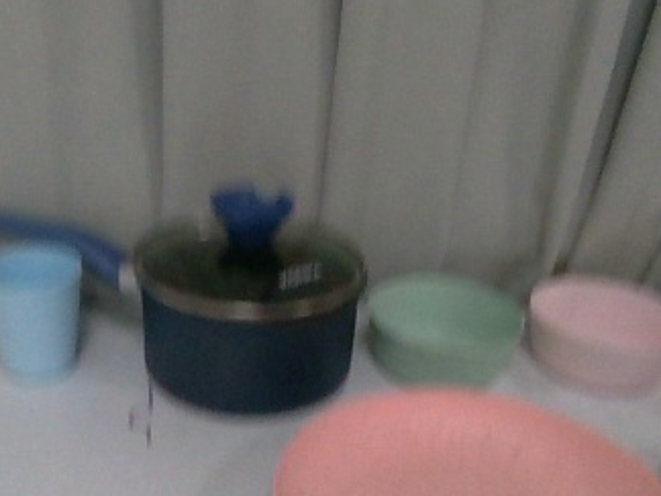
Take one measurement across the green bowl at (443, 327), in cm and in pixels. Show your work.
Real span ≈ 11.6 cm
Opposite edges: (370, 329), (521, 329)
Apparent span = 521 - 370 = 151 px
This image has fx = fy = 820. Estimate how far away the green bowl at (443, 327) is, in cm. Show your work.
Distance = focal length · real span / apparent span = 820 · 11.6 / 151 = 63.0 cm
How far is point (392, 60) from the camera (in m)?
0.578
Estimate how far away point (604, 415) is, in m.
0.598
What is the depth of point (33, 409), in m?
0.583
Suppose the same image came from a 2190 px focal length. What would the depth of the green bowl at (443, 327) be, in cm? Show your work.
Distance = focal length · real span / apparent span = 2190 · 11.6 / 151 = 168.2 cm
